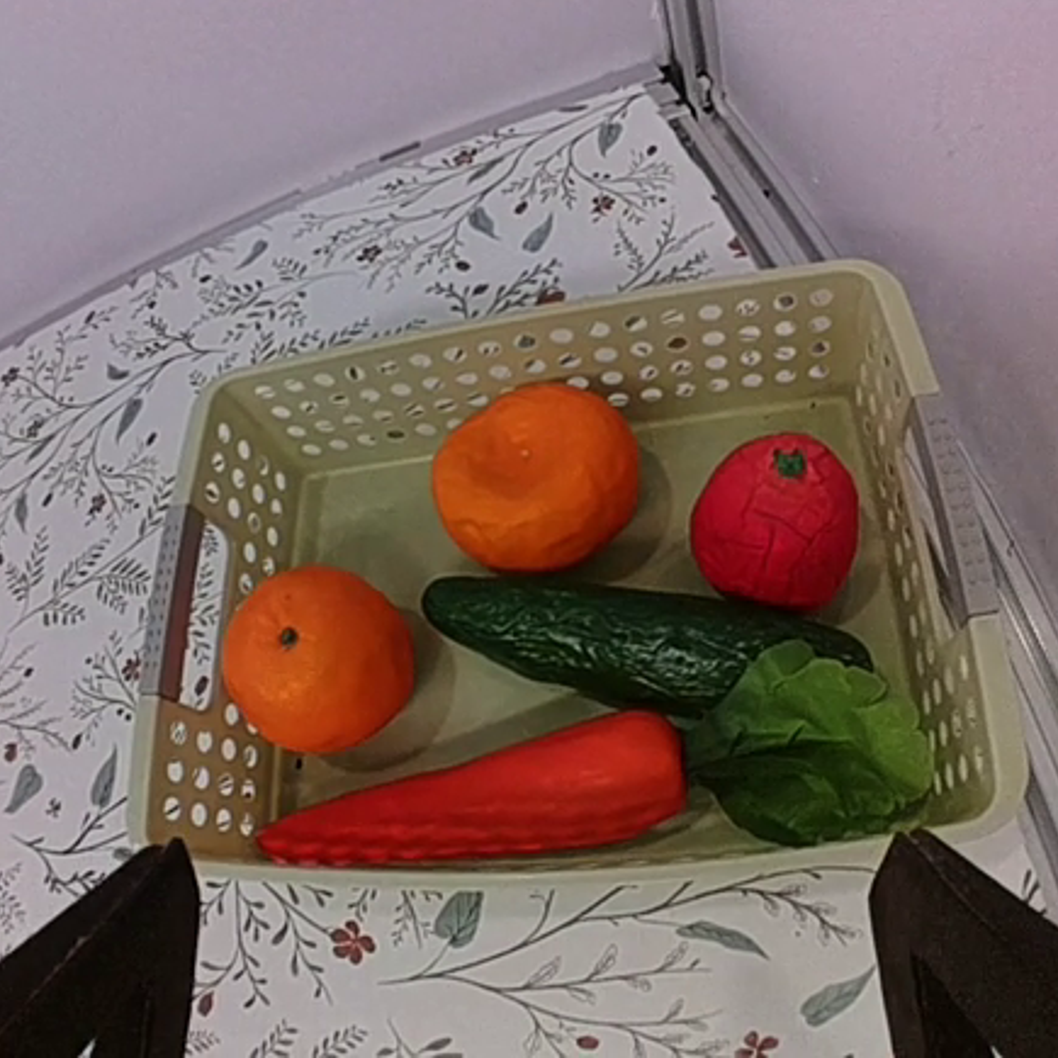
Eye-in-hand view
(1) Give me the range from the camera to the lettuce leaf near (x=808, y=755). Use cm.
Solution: 25.7 cm
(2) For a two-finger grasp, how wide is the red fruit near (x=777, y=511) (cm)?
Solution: 5.8 cm
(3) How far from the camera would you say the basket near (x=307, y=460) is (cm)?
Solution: 39.6 cm
